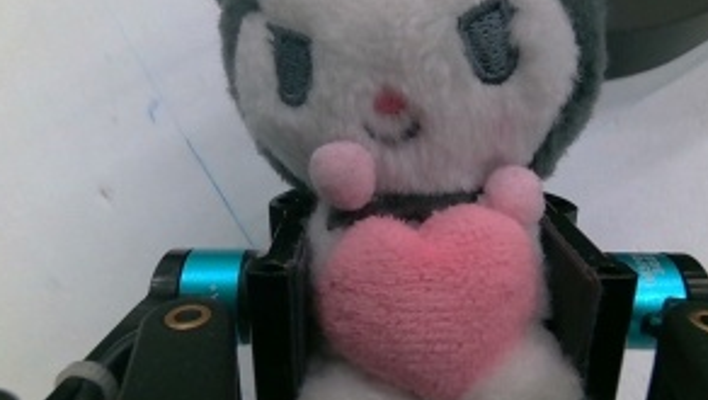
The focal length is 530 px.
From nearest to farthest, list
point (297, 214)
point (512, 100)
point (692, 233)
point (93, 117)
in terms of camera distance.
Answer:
point (512, 100) → point (297, 214) → point (692, 233) → point (93, 117)

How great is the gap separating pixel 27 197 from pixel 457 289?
169 millimetres

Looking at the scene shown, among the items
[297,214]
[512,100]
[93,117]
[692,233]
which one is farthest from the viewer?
[93,117]

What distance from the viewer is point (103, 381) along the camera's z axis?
0.07m

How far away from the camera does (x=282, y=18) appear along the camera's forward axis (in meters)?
0.06

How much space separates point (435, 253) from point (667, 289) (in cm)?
4.1

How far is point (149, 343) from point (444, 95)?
0.05 metres

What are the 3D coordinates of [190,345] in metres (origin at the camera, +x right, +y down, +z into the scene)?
(-0.020, 0.018, 0.066)

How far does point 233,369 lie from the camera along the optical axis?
0.06m

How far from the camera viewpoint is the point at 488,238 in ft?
0.21

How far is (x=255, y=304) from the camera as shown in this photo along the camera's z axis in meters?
0.08

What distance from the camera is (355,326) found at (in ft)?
0.23

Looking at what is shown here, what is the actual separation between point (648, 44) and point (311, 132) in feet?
0.47

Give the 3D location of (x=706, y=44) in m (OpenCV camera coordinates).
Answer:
(0.124, -0.055, 0.181)

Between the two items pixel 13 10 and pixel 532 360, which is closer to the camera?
pixel 532 360

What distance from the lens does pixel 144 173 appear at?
0.18 m

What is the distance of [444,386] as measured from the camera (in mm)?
69

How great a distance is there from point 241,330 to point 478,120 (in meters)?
0.05

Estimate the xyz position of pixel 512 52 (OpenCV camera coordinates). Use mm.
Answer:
(18, -17, 59)

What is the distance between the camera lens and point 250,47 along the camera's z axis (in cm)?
6.6

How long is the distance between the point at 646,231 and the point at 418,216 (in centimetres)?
12.6

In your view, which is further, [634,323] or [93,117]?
[93,117]
